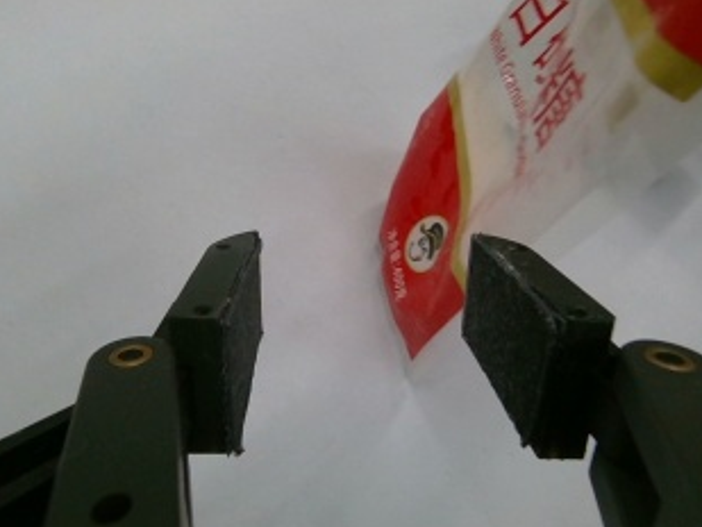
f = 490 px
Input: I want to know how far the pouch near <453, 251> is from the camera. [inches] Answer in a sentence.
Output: It's about 6.8in away.
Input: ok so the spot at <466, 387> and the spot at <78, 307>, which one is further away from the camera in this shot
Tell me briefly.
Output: The spot at <466, 387>, by depth.
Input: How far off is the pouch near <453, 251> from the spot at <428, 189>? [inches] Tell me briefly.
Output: Best guess: 1.2in.
